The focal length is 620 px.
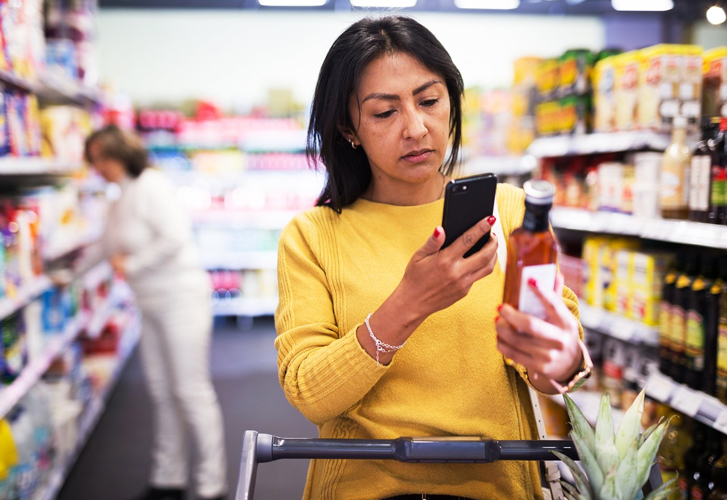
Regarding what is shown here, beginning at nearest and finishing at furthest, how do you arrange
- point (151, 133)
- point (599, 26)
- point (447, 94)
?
point (447, 94)
point (151, 133)
point (599, 26)

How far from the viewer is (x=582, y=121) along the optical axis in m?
2.86

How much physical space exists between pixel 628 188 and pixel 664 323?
1.88ft

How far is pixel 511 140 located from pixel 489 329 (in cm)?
265

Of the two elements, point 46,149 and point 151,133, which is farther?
point 151,133

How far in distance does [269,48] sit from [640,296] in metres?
6.18

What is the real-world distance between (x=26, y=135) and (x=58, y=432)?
1474 mm

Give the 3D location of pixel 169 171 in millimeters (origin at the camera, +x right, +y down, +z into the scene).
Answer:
(-2084, -839, 6645)

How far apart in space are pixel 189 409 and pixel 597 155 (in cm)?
239

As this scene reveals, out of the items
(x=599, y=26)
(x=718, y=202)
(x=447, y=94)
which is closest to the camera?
(x=447, y=94)

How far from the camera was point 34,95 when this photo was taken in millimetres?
3445

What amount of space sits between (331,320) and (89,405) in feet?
10.6

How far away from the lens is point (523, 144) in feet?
11.7

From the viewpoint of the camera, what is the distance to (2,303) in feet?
7.64

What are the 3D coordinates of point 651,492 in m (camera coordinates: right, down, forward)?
(0.46, 0.39, 0.98)

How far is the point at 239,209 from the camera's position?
6.78 meters

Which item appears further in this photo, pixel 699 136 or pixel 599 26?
pixel 599 26

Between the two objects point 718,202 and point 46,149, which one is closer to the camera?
point 718,202

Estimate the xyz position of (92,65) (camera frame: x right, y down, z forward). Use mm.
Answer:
(-1915, -1308, 4375)

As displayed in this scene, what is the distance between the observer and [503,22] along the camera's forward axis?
25.4 ft

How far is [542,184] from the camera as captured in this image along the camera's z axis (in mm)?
859

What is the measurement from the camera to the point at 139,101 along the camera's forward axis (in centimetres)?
725

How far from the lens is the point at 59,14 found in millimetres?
3793
